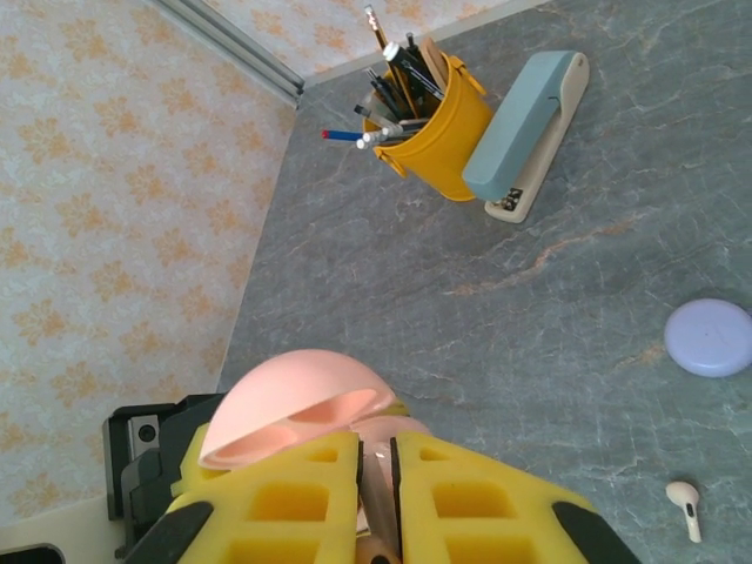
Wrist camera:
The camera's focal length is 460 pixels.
If the aim is to nudge the lilac rounded disc at (709, 331) so it ends up nearer the grey-blue stapler at (508, 167), should the gripper contact the lilac rounded disc at (709, 331) on its left or right side from the camera's perspective? right
If the grey-blue stapler at (508, 167) and the lilac rounded disc at (709, 331) were packed in a box in reverse order from how the photo shows them, which side would the lilac rounded disc at (709, 331) be on, right or left? left
In pixel coordinates where y counts downward from the top row, which of the lilac rounded disc at (709, 331) or the grey-blue stapler at (508, 167) has the larger y value? the lilac rounded disc
Sorting by position in the frame with the lowest in the image listed first, which of the lilac rounded disc at (709, 331) or the grey-blue stapler at (508, 167) comes first? the lilac rounded disc
